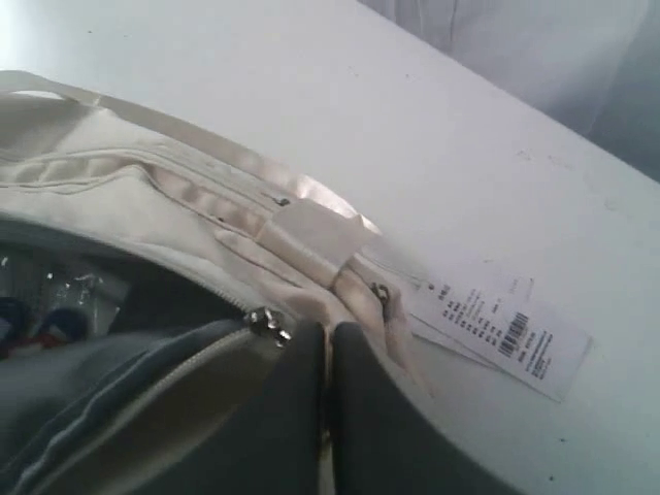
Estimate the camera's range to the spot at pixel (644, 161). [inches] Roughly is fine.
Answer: ~16 in
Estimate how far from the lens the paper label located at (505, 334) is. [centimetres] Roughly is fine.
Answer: ~34 cm
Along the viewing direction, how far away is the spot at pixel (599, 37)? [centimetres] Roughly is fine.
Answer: ~42 cm
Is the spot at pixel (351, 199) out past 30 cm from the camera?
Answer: yes
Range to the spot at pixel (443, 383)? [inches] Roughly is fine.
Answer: ~13 in
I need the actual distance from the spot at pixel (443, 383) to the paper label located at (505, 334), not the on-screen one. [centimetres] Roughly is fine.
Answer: ~5 cm
